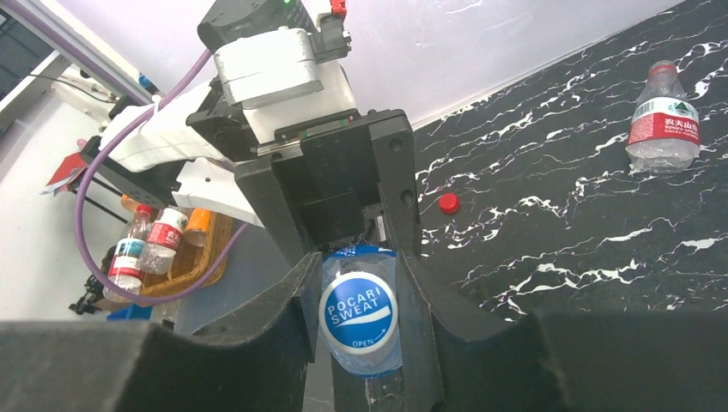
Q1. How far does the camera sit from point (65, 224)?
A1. roughly 2.017 m

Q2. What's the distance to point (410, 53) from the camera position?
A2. roughly 0.682 m

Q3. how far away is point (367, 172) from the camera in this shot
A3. roughly 0.225 m

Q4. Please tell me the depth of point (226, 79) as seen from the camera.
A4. roughly 0.167 m

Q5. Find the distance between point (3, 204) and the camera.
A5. roughly 1.811 m

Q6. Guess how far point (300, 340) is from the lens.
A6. roughly 0.065 m

